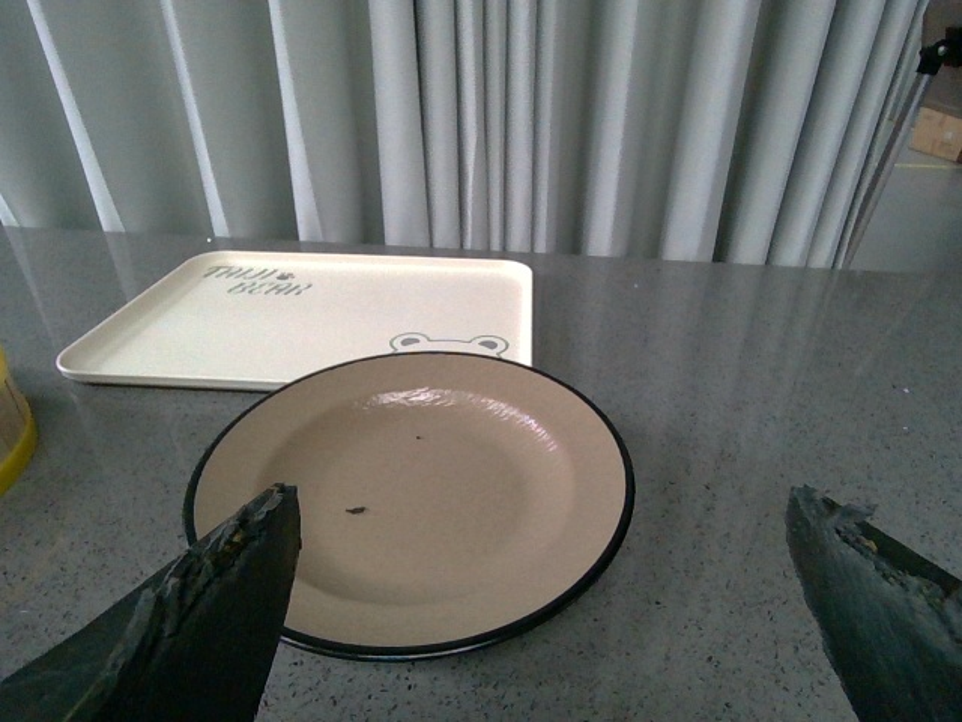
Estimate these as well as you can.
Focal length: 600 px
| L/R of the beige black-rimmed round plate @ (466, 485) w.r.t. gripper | Left |
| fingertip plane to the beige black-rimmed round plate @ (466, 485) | 18.8 cm |
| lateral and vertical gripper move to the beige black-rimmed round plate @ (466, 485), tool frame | Left: 1.7 cm; down: 16.0 cm |
